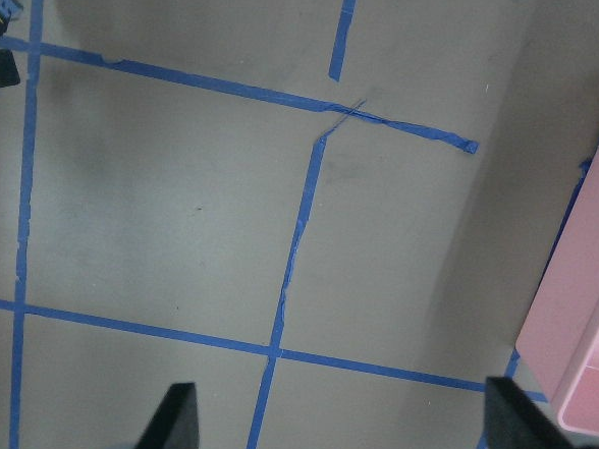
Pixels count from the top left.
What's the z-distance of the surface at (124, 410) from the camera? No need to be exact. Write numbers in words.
forty-seven centimetres
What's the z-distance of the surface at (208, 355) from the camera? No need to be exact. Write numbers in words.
forty-six centimetres
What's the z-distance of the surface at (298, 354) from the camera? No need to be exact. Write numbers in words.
forty-six centimetres
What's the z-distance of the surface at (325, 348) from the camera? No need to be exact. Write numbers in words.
forty-six centimetres
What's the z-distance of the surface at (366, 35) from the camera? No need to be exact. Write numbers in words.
thirty-eight centimetres
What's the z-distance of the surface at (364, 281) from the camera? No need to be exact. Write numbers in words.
forty-four centimetres
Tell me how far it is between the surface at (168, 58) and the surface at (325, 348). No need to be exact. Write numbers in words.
thirty centimetres
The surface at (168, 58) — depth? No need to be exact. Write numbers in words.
thirty-nine centimetres
